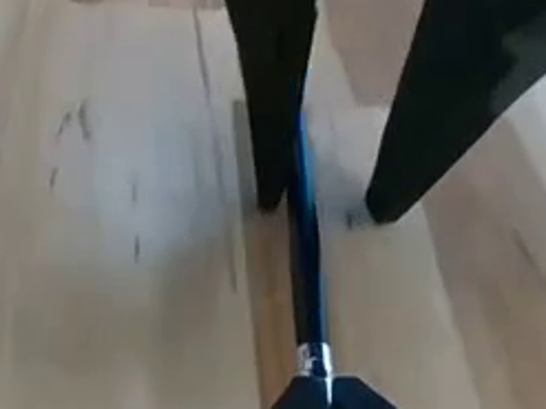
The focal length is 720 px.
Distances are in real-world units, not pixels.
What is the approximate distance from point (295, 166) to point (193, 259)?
3.6cm

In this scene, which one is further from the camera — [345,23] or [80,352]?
[345,23]

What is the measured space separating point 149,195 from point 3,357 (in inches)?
1.99

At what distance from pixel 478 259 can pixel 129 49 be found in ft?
0.355

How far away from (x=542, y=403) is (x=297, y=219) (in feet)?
0.214

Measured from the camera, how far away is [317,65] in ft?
0.683

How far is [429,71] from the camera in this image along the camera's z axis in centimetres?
15.3

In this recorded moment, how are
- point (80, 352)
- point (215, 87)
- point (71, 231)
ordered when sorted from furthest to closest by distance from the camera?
point (215, 87) > point (71, 231) > point (80, 352)

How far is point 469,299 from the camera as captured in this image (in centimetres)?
15.7

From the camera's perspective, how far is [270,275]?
0.154 m

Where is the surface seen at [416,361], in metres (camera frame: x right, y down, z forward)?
(0.029, 0.032, 0.144)

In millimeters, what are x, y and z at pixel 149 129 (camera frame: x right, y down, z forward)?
(-31, -18, 180)

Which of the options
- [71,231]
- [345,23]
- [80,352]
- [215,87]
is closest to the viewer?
[80,352]

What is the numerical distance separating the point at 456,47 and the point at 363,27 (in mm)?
84

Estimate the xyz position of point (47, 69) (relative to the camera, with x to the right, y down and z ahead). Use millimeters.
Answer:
(-59, -35, 190)

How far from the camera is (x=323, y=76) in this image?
205mm

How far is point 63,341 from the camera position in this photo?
136mm

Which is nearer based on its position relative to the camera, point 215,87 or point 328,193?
point 328,193

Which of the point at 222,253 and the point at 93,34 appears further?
the point at 93,34

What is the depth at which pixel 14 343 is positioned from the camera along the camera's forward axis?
0.134m

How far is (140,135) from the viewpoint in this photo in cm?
17.8

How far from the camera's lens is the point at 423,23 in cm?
16.0

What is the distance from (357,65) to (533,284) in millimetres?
83
